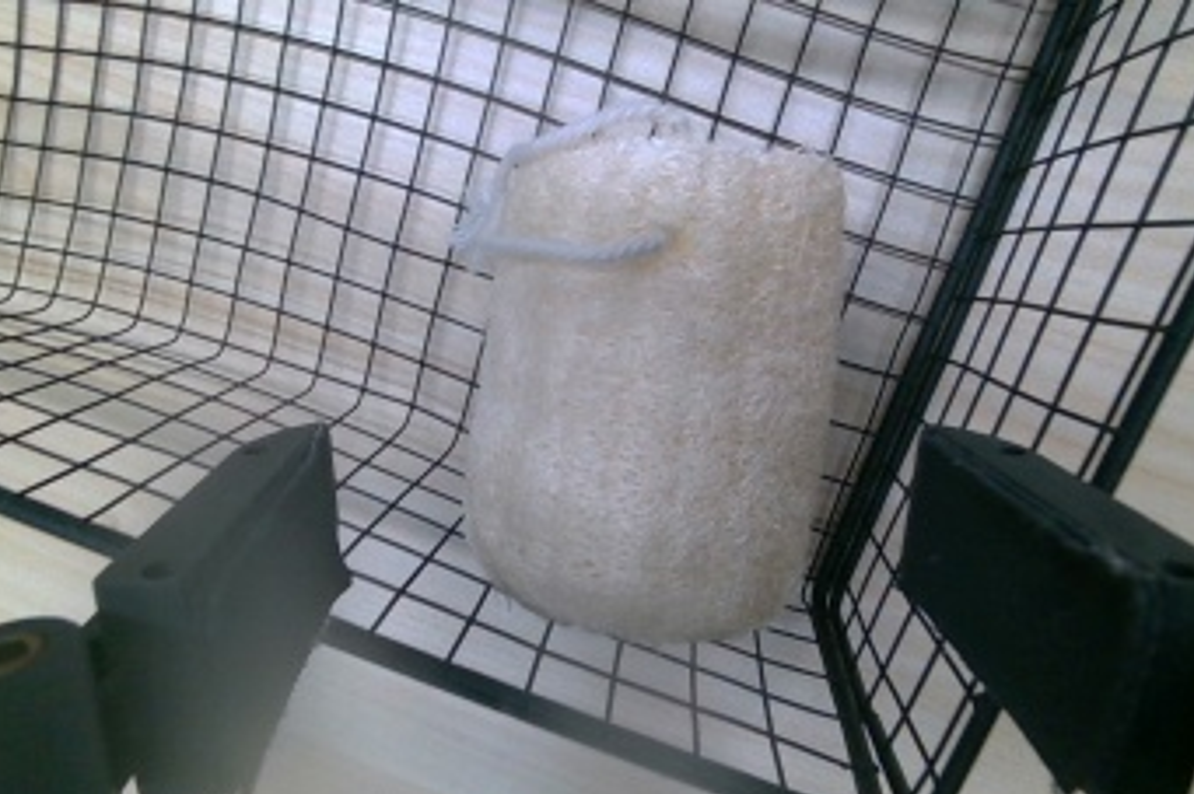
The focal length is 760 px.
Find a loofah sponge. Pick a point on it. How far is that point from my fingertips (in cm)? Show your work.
Where the fingertips would meet: at (612, 463), depth ≈ 11.2 cm
Loofah sponge: at (653, 236), depth ≈ 11.1 cm
Forward = object depth - fingertip depth = 11.1 - 11.2 = -0.1 cm
Right of the fingertips ≈ 0.6 cm
Down from the fingertips ≈ -3.3 cm
Straight-line distance = sqrt(forward^2 + right^2 + down^2) = sqrt((-0.1)^2 + 0.6^2 + (-3.3)^2) = 3.4 cm
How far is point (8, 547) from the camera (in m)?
0.229
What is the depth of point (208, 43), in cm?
18.4
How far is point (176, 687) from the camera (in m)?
0.063
